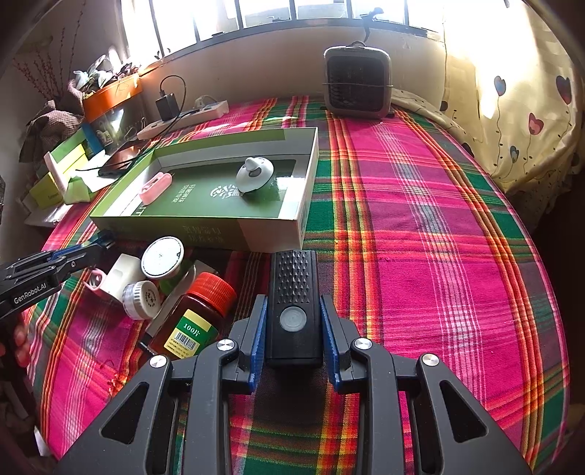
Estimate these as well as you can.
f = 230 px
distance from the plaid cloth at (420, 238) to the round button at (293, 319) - 4.7 inches
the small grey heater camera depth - 11.2 inches
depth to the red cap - 4.7 inches
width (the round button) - 0.5 inches
